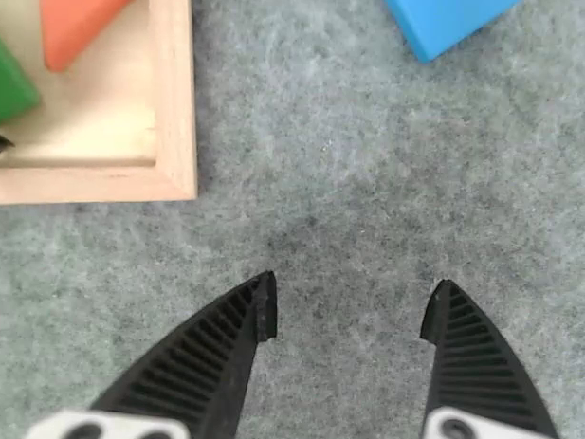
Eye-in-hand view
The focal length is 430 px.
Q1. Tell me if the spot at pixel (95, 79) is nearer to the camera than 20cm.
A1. yes

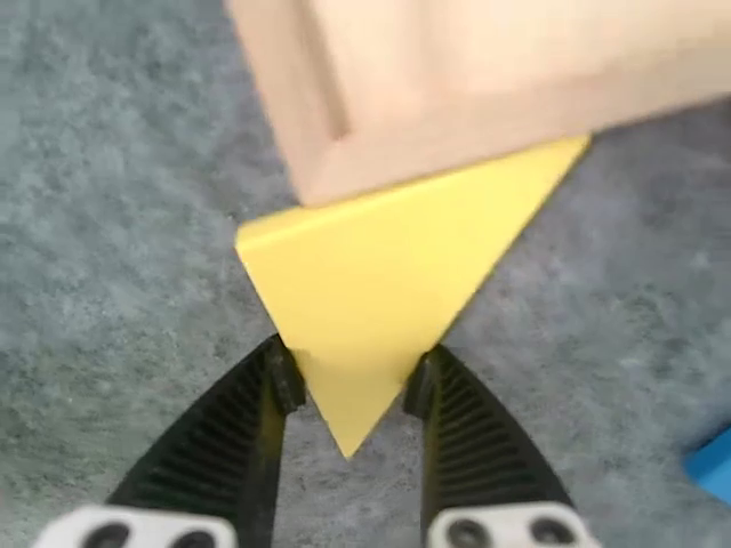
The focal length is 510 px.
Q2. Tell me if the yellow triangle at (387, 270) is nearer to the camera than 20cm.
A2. yes

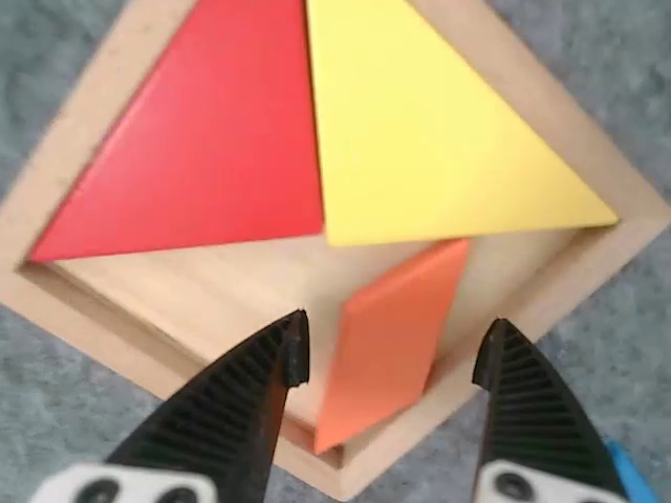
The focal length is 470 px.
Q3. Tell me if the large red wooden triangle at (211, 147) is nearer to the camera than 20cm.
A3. yes

